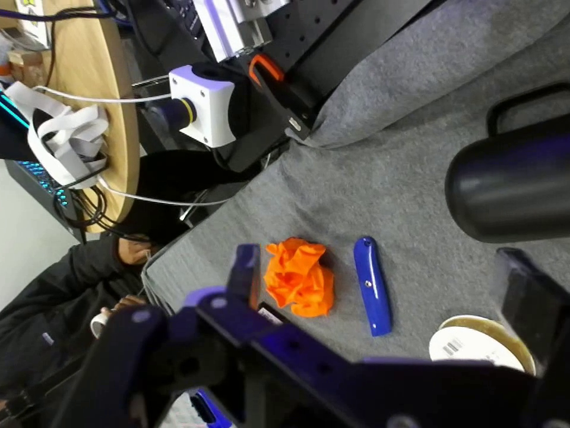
nearer to lens (the spot at 105,139 / the spot at 154,213): the spot at 105,139
the spot at 154,213 distance from the crumpled orange glove at 300,279: 0.816 m
camera range to the spot at 470,294: 0.448 m
depth reading for the spot at 102,298: 1.429 m
